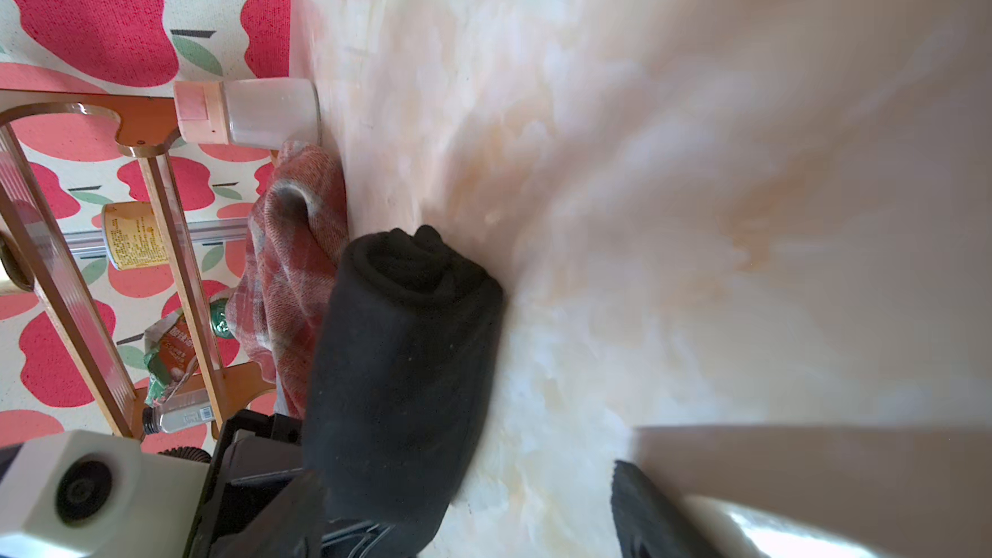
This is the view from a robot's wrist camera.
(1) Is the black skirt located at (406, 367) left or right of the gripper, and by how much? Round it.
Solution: left 0.02 m
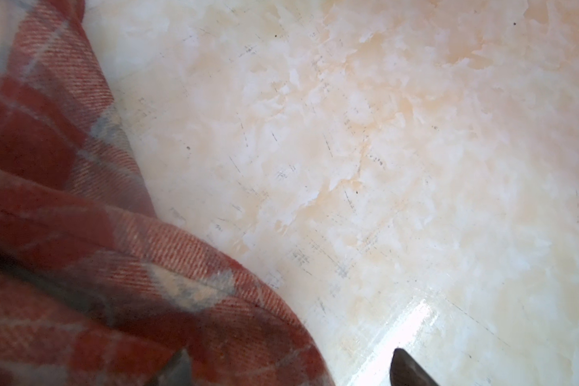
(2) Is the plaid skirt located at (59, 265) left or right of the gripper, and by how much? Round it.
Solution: left 0.09 m
